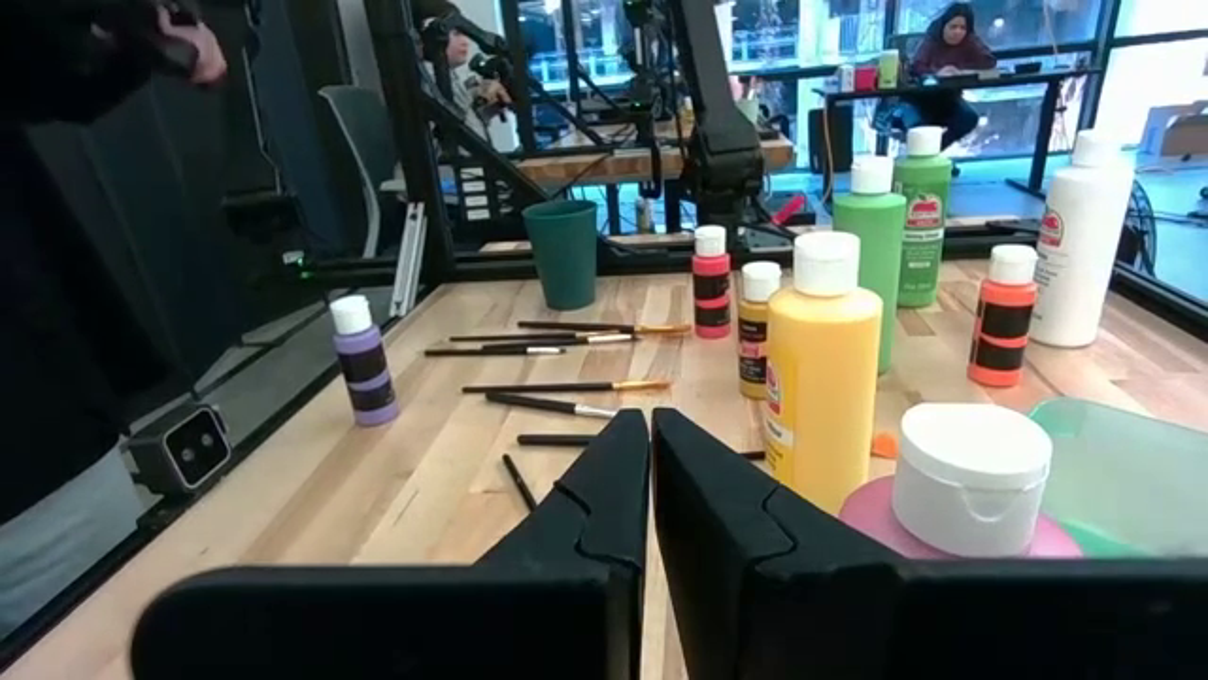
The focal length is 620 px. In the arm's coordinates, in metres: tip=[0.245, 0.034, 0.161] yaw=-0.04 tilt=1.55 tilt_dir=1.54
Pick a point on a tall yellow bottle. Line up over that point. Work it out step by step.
Tall yellow bottle: at (823, 312)
Spot straight below the gripper: below the picture
Offset right in the picture ≈ 0.078 m
Offset up in the picture ≈ 0.150 m
Picture right, in the arm's axes = (cos(yaw), sin(yaw)) = (cos(-0.04), sin(-0.04)) = (0.999, -0.040)
Picture up, in the arm's axes = (-sin(yaw), cos(yaw)) = (0.040, 0.999)
Move = offset right × picture right + offset up × picture up = 0.078 × (0.999, -0.040) + 0.150 × (0.040, 0.999) = (0.084, 0.147) m
New position = tip + move = (0.245, 0.034) + (0.084, 0.147) = (0.329, 0.181) m
Length of the move = √(0.084² + 0.147²) = 0.169 m
Lined up before the move (within 0.02 m)? 0.169 ≥ 0.02, so no
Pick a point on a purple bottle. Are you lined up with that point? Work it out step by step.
Purple bottle: at (359, 337)
Spot straight below the gripper: below the picture
Offset right in the picture ≈ -0.205 m
Offset up in the picture ≈ 0.329 m
Picture right, in the arm's axes = (cos(yaw), sin(yaw)) = (cos(-0.04), sin(-0.04)) = (0.999, -0.040)
Picture up, in the arm's axes = (-sin(yaw), cos(yaw)) = (0.040, 0.999)
Move = offset right × picture right + offset up × picture up = -0.205 × (0.999, -0.040) + 0.329 × (0.040, 0.999) = (-0.192, 0.337) m
New position = tip + move = (0.245, 0.034) + (-0.192, 0.337) = (0.053, 0.371) m
Length of the move = √((-0.192)² + 0.337²) = 0.388 m
Lined up (within 0.02 m)? 0.388 ≥ 0.02, so no
